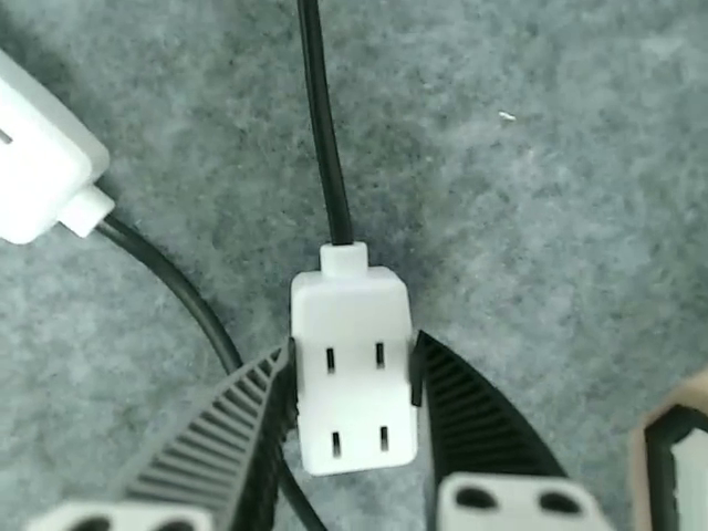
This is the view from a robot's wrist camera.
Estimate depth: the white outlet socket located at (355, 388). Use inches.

About 4.1 inches

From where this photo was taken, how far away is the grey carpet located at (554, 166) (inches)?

About 4.3 inches

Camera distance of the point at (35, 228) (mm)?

About 105 millimetres

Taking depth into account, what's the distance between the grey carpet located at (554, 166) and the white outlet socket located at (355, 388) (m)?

About 0.064 metres

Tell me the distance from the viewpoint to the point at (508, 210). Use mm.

About 112 millimetres

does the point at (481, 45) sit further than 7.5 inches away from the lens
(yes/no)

No

